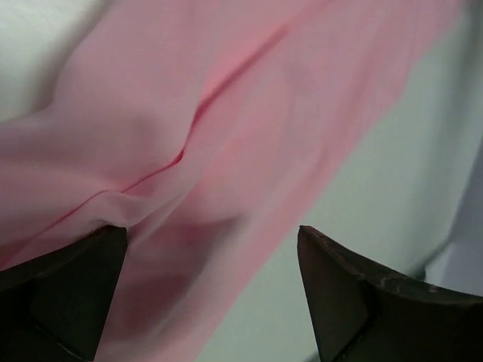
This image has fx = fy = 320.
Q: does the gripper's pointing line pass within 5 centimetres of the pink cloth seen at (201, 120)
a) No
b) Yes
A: b
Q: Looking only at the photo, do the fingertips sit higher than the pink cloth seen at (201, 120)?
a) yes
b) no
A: b
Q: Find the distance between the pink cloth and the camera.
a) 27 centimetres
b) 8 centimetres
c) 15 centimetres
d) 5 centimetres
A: c
